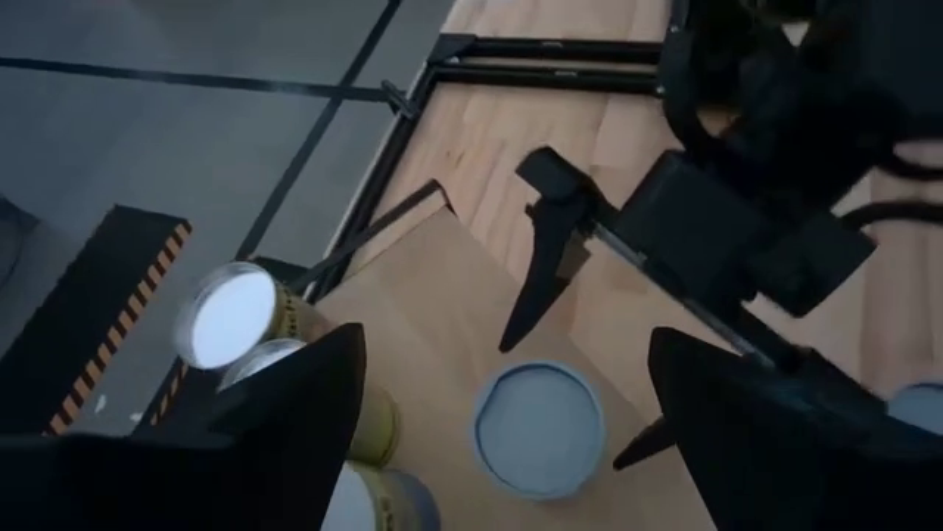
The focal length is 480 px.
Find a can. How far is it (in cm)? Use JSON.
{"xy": [243, 310], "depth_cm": 27.5}
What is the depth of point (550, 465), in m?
0.227
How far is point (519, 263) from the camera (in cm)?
52.4
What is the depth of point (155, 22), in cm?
271.5
